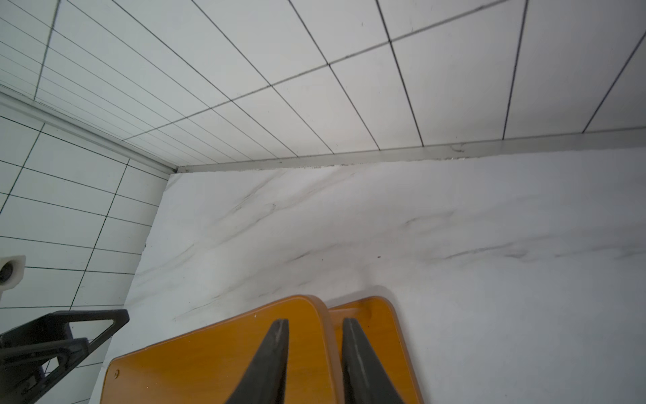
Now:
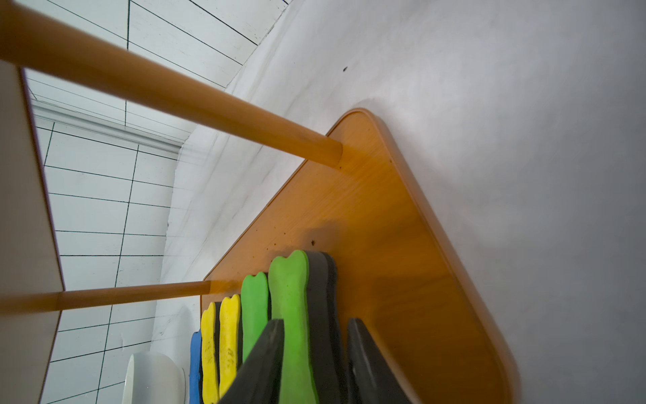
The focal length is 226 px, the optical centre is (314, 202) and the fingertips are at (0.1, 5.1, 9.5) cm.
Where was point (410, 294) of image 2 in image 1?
out of view
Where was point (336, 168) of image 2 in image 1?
[365, 325]
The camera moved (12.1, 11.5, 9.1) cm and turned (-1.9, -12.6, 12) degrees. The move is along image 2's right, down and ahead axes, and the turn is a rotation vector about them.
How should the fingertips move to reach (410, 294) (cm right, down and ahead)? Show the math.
Same point in image 1: out of view, so can't triangulate
Depth ~ 9.3 cm
Right of the camera ~ 4.0 cm
Down from the camera ~ 3.5 cm
Offset = (right, down, depth) - fingertips = (4.0, 3.5, 9.3) - (0.1, 5.1, 9.5) = (3.9, -1.6, -0.2) cm
Between the fingers? maybe
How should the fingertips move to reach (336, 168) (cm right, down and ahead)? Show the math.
Same point in image 1: (365, 325)
Lens distortion: small, but non-square pixels can throw off triangulation
Depth ~ 13.8 cm
Right of the camera ~ 1.3 cm
Down from the camera ~ -1.9 cm
Offset = (right, down, depth) - fingertips = (1.3, -1.9, 13.8) - (0.1, 5.1, 9.5) = (1.2, -7.0, 4.3) cm
Between the fingers? no
